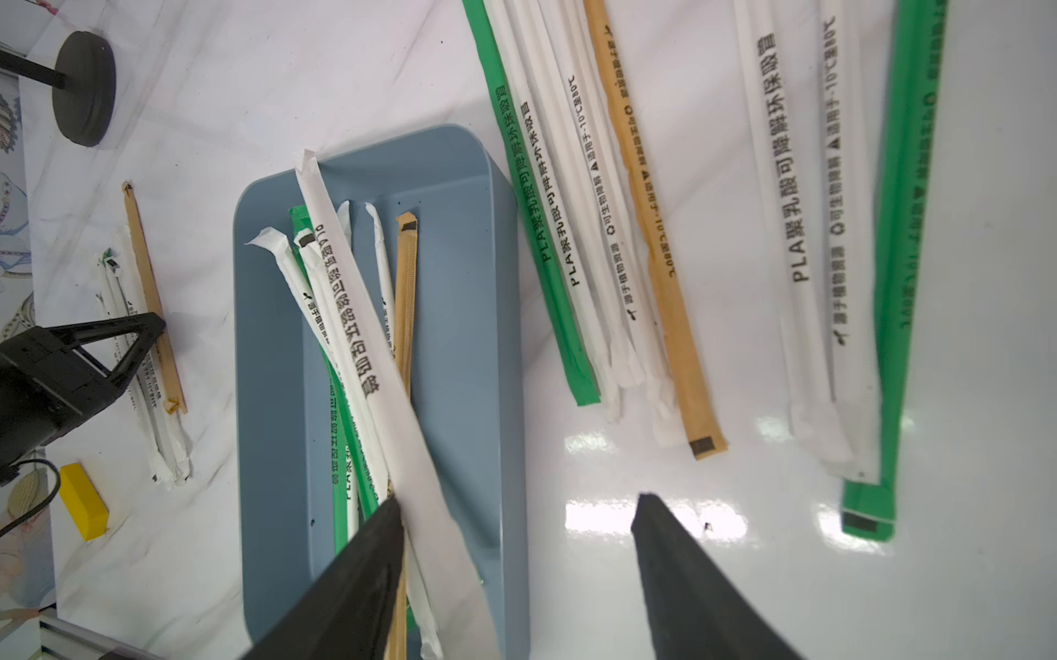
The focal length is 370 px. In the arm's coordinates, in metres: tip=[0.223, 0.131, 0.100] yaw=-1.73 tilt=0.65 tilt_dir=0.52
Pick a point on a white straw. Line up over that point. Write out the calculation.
White straw: at (367, 320)
Going straight down, the gripper lands at: (602, 441)
Error right in the image ~ -0.050 m
Error up in the image ~ 0.051 m
Image right, in the arm's axes = (cos(yaw), sin(yaw)) = (cos(-1.73), sin(-1.73)) = (-0.159, -0.987)
Image up, in the arm's axes = (-sin(yaw), cos(yaw)) = (0.987, -0.159)
Move = error right * image right + error up * image up = -0.050 * (-0.159, -0.987) + 0.051 * (0.987, -0.159) = (0.058, 0.041) m
Target = tip + move = (0.223, 0.131) + (0.058, 0.041) = (0.281, 0.172) m
Length of the move = sqrt(0.058**2 + 0.041**2) = 0.071 m
Already lined up (within 0.02 m)? 0.071 >= 0.02, so no
